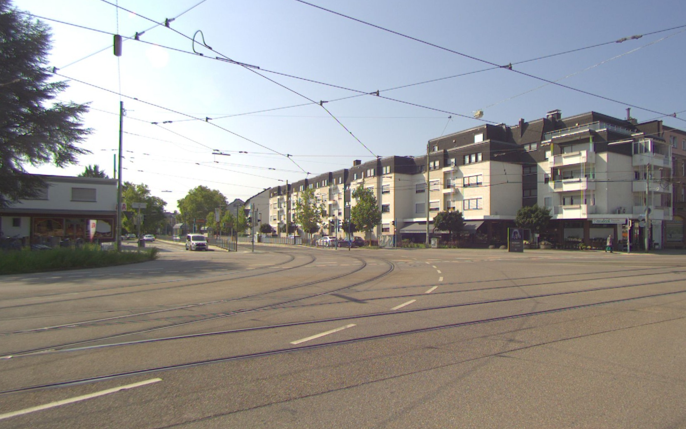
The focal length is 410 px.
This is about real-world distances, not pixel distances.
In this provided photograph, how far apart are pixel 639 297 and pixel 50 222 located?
163 feet

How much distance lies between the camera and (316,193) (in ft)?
258

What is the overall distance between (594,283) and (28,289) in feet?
53.8

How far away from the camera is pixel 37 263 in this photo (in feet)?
62.0

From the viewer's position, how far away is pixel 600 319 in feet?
24.3

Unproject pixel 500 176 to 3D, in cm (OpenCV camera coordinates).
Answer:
(1924, -449, 4995)

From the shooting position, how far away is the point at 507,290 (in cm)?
1118

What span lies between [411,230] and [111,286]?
5135 cm

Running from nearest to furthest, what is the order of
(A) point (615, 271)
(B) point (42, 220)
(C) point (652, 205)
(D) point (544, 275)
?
(D) point (544, 275) → (A) point (615, 271) → (B) point (42, 220) → (C) point (652, 205)

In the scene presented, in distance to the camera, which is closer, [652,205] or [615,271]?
[615,271]

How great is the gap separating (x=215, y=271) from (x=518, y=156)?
4580 centimetres

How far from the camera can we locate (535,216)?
4432cm

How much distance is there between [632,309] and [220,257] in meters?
21.7

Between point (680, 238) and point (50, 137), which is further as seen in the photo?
point (680, 238)

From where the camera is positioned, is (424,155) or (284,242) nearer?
(284,242)

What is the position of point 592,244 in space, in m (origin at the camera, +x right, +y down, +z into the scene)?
(27.10, 3.12, 44.30)

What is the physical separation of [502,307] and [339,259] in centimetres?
1483

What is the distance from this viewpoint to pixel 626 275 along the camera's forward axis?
50.9ft

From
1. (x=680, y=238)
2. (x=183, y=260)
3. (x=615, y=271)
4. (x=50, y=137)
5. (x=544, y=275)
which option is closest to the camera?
(x=544, y=275)

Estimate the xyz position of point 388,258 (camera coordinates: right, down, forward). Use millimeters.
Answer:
(2726, 2557, 24596)

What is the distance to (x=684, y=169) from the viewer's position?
5369 cm

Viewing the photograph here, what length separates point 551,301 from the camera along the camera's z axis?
30.5 ft

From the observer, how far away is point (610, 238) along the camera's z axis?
145ft
